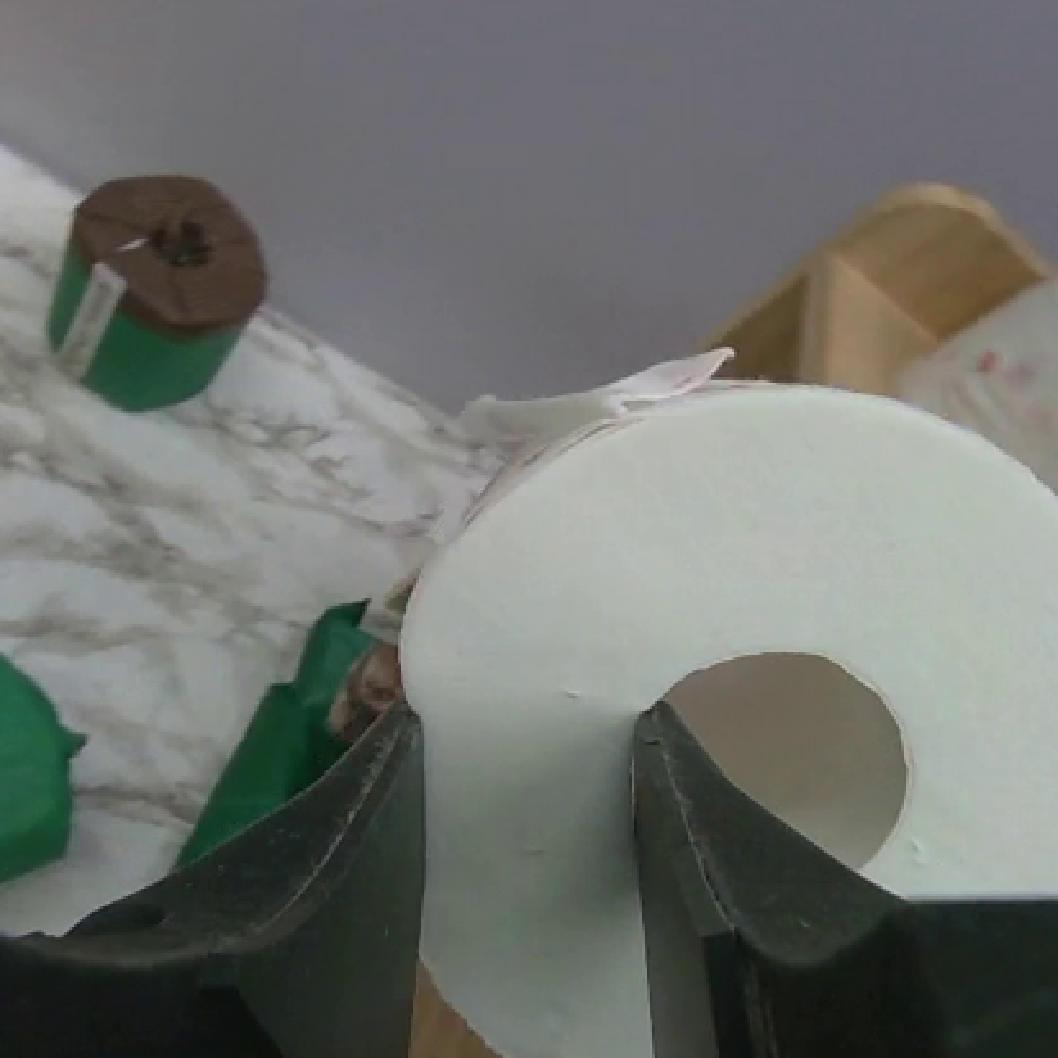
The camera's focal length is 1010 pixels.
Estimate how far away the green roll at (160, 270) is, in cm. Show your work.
True size: about 15.3 cm
Edge pixels: (87, 387), (212, 187)
Apparent size = sqrt((212 - 87)^2 + (387 - 187)^2) = 236 px
Depth = focal length * true size / apparent size = 1010 * 15.3 / 236 = 65.5 cm
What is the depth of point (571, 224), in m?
0.687
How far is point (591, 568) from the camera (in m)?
0.129
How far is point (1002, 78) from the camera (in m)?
0.564
